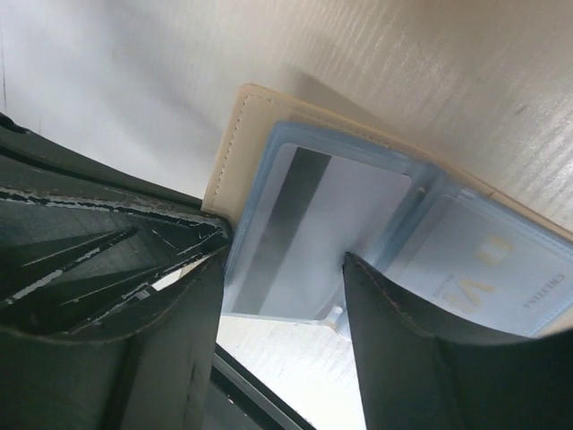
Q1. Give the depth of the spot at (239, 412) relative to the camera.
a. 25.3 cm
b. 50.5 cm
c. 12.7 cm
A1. a

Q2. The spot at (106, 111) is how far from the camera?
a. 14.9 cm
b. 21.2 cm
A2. b

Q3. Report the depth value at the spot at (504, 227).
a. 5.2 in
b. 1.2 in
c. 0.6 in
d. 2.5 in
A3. a

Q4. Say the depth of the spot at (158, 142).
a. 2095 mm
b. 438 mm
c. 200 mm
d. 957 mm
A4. c

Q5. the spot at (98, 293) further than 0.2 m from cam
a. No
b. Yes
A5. a

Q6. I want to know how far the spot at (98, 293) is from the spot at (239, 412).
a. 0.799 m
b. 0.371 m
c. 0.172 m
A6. c

